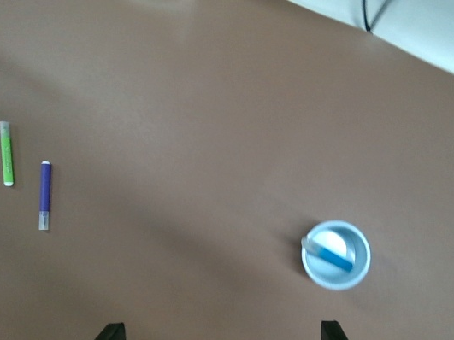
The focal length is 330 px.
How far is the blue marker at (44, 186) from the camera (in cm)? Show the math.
True span: about 12.9 cm
Edges: (43, 230), (46, 162)
Span in the image = sqrt((46 - 43)^2 + (230 - 162)^2) = 68 px
Distance from the camera = focal length * true span / span in the image = 330 * 12.9 / 68 = 62.6 cm
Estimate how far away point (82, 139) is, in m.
0.626
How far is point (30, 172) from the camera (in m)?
0.638
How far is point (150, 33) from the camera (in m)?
0.622
